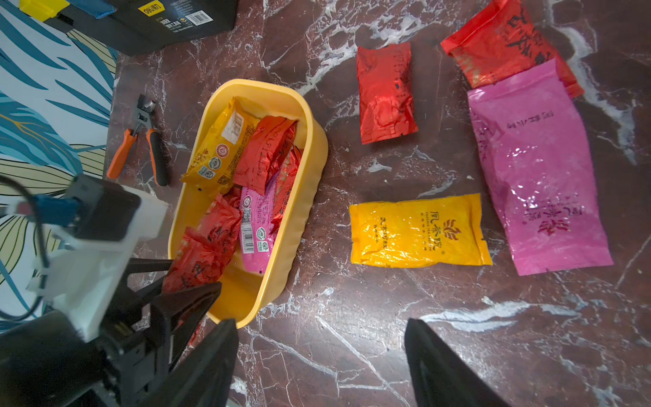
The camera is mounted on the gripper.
**Question:** For a robot that picked up the yellow-orange storage box at 306,197, which way would it carry it to reach the orange bag at 417,231, left or right in the frame?
**Answer:** Right

**Question:** hey, in this photo is the red bag at 386,93 on the left or right side of the pink bag at 539,169?
**Answer:** Left

**Question:** The yellow-orange storage box at 306,197 is fixed in place. Closer to the camera or farther from it: which way does the pink bag at 539,169 have to go to reach it?
**Answer:** Farther

**Question:** With the red bag at 386,93 as the fixed target, is the pink bag at 539,169 moved down or up in the image?
**Answer:** Up

**Question:** On screen, is the yellow-orange storage box at 306,197 positioned down or up compared with the red bag at 386,93?
**Answer:** Down

